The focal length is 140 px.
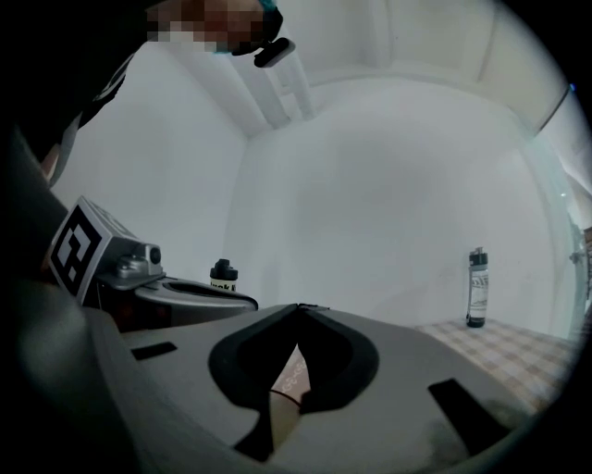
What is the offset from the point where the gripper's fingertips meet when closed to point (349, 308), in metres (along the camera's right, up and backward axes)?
(0.195, -0.214, -0.345)

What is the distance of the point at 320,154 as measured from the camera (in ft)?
2.13

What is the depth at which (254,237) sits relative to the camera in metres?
0.66

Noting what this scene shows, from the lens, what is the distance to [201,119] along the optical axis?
0.52m

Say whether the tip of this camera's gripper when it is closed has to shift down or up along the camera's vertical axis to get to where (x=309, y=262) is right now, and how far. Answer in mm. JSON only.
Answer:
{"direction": "down", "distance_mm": 57}

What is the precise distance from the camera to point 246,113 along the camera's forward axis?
28.68 inches

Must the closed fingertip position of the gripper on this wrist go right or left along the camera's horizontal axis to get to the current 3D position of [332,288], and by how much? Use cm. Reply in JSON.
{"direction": "right", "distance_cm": 13.8}

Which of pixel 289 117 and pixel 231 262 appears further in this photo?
pixel 289 117

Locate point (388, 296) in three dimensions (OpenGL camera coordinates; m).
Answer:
(0.320, -0.219, -0.416)

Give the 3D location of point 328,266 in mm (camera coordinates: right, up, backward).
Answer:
(120, -120, -514)

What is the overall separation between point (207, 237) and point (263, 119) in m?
0.85

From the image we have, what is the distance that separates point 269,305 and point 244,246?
1.008ft

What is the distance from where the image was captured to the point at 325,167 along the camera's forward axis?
62.2 centimetres

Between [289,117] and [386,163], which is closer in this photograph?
[386,163]

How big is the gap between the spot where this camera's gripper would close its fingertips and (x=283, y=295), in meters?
0.48

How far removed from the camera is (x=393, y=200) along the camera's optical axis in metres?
0.48

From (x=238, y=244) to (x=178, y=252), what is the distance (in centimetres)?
28.2

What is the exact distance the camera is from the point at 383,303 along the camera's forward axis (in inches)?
16.38

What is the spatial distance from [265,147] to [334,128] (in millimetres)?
438

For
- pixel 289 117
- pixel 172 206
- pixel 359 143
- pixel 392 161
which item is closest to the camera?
pixel 172 206

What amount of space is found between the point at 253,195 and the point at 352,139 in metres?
0.61

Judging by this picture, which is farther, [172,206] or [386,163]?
[386,163]

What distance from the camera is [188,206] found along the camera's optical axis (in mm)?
527

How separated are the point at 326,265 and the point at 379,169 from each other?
18.73 inches

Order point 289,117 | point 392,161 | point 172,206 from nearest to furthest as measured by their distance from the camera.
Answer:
1. point 172,206
2. point 392,161
3. point 289,117

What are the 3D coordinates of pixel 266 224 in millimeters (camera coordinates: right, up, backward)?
(-144, 49, -653)

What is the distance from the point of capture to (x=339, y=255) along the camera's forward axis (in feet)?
1.67
